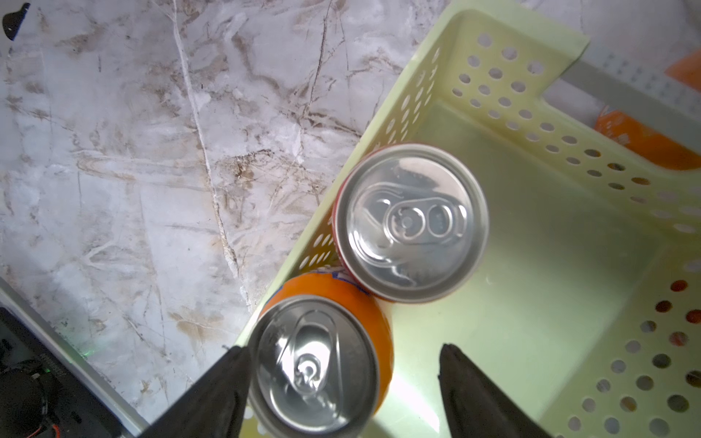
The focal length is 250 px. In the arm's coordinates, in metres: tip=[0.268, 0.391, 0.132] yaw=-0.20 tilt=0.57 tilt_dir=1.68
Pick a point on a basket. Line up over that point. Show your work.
Basket: at (573, 317)
Going straight down, the gripper lands at: (347, 358)
Gap right in the picture ≈ 0.146 m
Gap up in the picture ≈ -0.009 m (measured parallel to the ground, though from here the point appears above the landing spot)
Picture right, in the arm's axes = (cos(yaw), sin(yaw)) = (cos(-0.20), sin(-0.20)) = (0.980, -0.199)
Picture up, in the arm's axes = (-sin(yaw), cos(yaw)) = (0.199, 0.980)
Move = gap right × picture right + gap up × picture up = 0.146 × (0.980, -0.199) + (-0.009) × (0.199, 0.980) = (0.141, -0.038) m
Target = tip + move = (0.268, 0.391) + (0.141, -0.038) = (0.409, 0.353) m
Distance to move = √(0.141² + (-0.038)²) = 0.146 m
Lined up already (within 0.02 m)? 0.146 ≥ 0.02, so no
